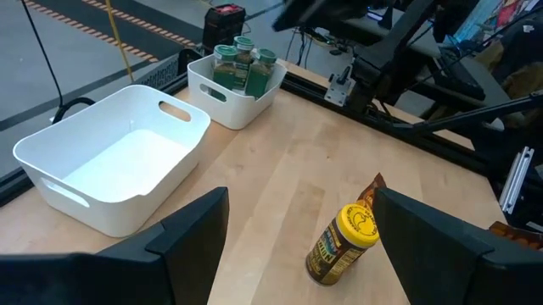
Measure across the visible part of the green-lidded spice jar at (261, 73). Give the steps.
Actual span ≈ 4.4 cm
Opposite edges: (250, 69), (270, 76)
Apparent span = √((270 − 250)² + (76 − 69)²) = 21 px
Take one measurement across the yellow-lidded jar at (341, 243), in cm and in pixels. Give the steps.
Actual span ≈ 4.5 cm
Opposite edges: (326, 228), (356, 258)
Apparent span = √((356 − 326)² + (258 − 228)²) = 42 px
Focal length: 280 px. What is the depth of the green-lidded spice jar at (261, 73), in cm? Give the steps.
Distance = focal length × actual span / apparent span = 280 × 4.4 / 21 = 58.7 cm
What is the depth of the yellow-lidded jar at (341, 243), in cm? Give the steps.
Distance = focal length × actual span / apparent span = 280 × 4.5 / 42 = 30.0 cm
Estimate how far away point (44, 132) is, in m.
0.30
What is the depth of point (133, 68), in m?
2.12
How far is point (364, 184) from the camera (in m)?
0.52
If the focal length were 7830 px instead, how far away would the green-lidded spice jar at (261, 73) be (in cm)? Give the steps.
Distance = focal length × actual span / apparent span = 7830 × 4.4 / 21 = 1640.6 cm
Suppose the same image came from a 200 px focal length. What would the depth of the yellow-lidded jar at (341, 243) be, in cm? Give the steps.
Distance = focal length × actual span / apparent span = 200 × 4.5 / 42 = 21.4 cm
